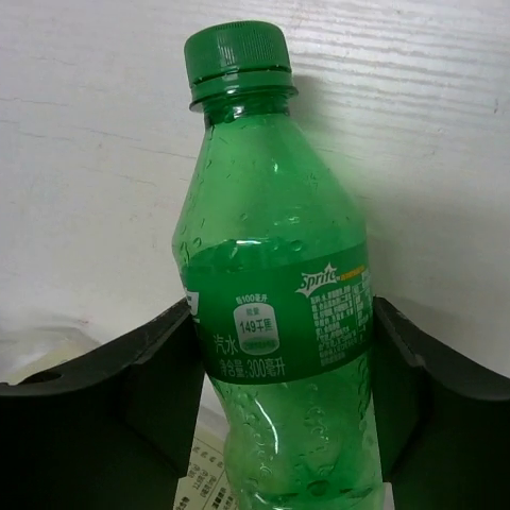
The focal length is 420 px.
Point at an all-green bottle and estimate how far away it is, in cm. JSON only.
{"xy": [275, 243], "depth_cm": 10.3}
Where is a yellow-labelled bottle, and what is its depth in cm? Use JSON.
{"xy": [207, 475], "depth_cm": 16.1}
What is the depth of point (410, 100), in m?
0.14
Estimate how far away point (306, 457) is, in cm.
11.9
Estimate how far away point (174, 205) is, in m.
0.17
